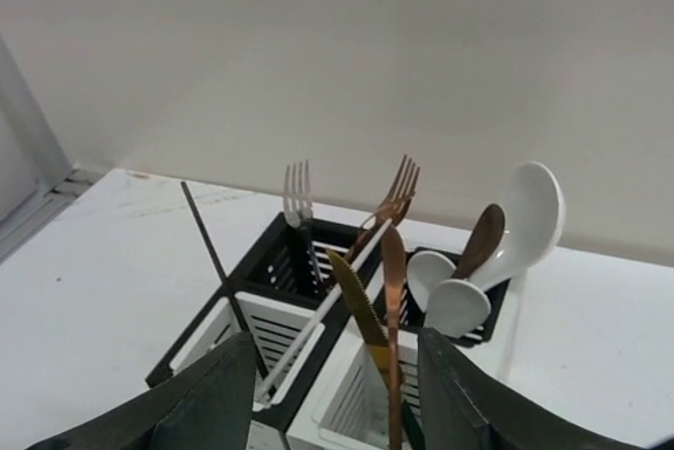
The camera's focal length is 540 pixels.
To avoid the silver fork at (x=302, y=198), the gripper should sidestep right.
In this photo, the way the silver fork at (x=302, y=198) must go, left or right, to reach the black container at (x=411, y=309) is right.
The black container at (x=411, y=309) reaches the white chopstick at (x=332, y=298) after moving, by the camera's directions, 6.2cm left, 1.3cm up and 7.8cm back.
